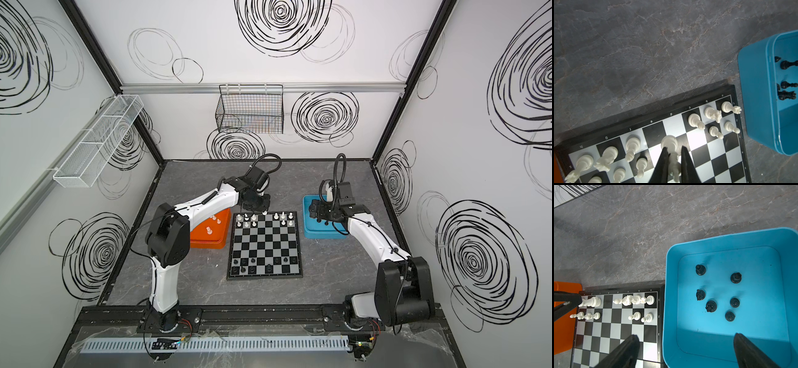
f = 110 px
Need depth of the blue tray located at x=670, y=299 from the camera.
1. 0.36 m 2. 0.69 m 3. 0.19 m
3.
